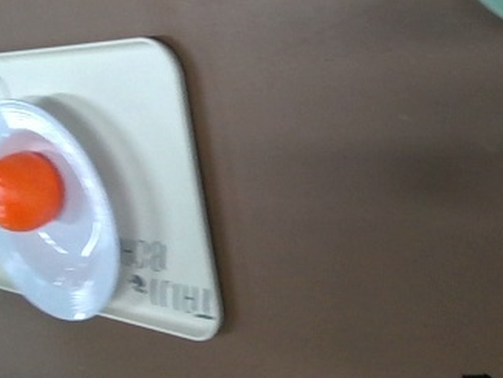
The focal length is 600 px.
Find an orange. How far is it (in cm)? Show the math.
Pixel: (22, 192)
Edge pixels: (5, 156), (39, 225)
Size in pixels = sqrt((39 - 5)^2 + (225 - 156)^2) = 77 px
Physical size: about 7.1 cm
Distance from the camera = focal length * physical size / size in pixels = 600 * 7.1 / 77 = 55.3 cm
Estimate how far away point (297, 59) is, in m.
0.411
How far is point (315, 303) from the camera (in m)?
0.463
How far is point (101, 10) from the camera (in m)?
0.498
